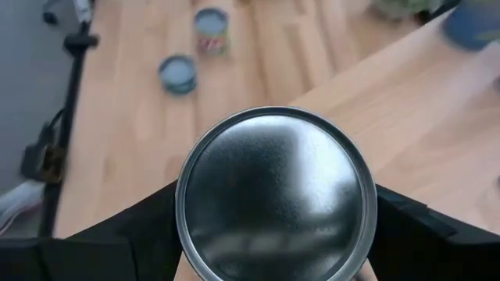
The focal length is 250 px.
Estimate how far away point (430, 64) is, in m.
0.331
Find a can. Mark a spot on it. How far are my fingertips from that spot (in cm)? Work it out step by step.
Where the fingertips would meet: pixel (272, 185), depth ≈ 10.9 cm
Can: pixel (211, 18), depth ≈ 45.7 cm
Forward = object depth - fingertip depth = 45.7 - 10.9 = 34.8 cm
Right of the fingertips ≈ -7.7 cm
Down from the fingertips ≈ -24.3 cm
Straight-line distance = sqrt(forward^2 + right^2 + down^2) = sqrt(34.8^2 + (-7.7)^2 + (-24.3)^2) = 43.1 cm
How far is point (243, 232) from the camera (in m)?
0.081
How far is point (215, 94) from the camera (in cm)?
45.7
